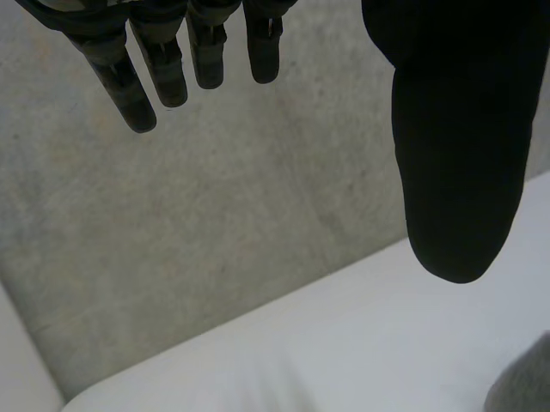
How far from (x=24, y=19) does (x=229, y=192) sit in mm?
458

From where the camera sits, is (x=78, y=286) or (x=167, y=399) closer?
(x=167, y=399)

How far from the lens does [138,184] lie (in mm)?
624

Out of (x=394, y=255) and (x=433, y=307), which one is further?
(x=394, y=255)

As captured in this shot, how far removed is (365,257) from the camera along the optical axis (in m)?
0.710

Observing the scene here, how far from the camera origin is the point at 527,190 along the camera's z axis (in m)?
0.746

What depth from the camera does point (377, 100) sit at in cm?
70.0

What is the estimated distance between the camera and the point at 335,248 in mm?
702

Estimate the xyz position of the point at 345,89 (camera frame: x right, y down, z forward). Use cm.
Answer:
(14.1, -24.3, 68.6)

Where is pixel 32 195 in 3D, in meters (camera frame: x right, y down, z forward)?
(-0.433, -0.024, 0.594)

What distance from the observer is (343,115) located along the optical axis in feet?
2.259

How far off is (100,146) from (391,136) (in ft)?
1.882

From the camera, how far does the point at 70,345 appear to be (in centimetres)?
61.9

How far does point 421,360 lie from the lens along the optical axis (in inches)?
16.29

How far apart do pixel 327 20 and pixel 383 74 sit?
158 mm

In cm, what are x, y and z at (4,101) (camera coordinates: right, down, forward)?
(-46.8, -18.5, 57.7)

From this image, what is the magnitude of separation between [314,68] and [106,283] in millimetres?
577

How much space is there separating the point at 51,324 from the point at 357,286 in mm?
565

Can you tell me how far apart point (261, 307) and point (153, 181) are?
1.055 ft

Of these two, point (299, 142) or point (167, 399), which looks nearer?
point (167, 399)

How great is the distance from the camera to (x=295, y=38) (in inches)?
26.02
